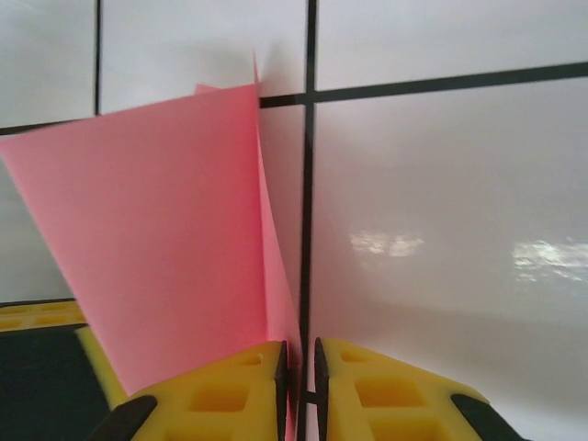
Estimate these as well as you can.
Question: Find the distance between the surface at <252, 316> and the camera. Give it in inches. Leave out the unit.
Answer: 5

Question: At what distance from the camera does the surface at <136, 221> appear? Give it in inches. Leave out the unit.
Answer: 4

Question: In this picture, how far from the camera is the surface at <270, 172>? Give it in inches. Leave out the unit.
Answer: 5

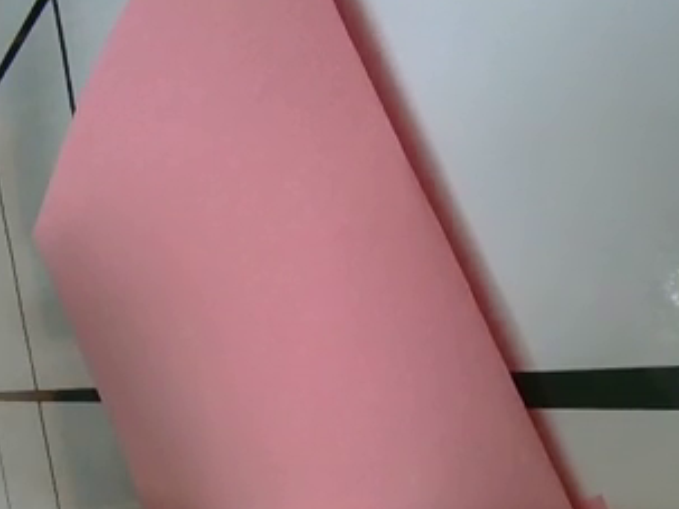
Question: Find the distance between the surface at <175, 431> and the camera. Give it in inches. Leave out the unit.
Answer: 7

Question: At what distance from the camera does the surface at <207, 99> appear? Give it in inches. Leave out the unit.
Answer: 6

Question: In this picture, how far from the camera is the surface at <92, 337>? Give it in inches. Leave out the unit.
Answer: 8

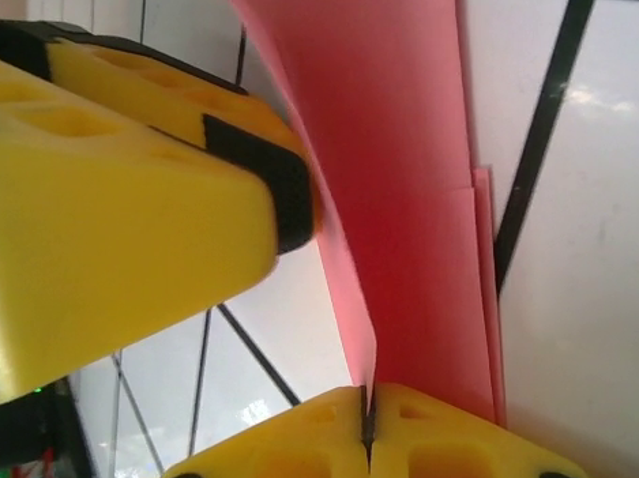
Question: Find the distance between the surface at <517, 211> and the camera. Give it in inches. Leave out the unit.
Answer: 3

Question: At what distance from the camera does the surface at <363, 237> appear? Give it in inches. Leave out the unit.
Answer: 4

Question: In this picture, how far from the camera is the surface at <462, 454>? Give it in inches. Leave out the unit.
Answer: 3

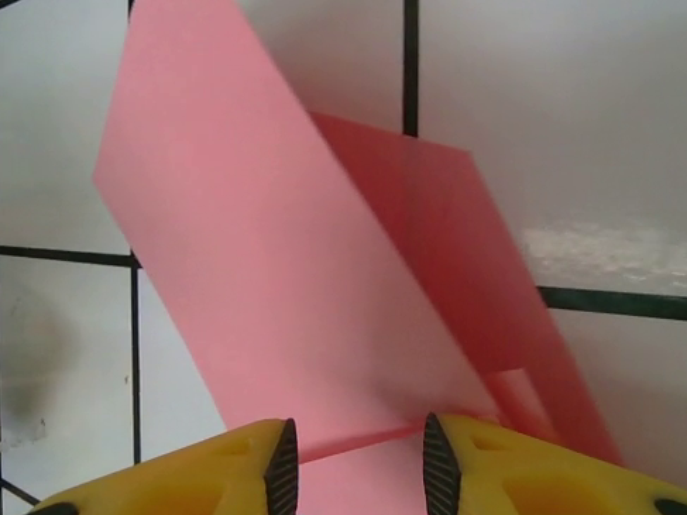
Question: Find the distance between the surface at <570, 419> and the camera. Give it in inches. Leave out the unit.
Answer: 4

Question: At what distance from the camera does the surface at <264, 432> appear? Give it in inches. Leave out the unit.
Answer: 3

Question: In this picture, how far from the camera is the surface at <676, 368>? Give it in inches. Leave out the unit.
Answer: 4

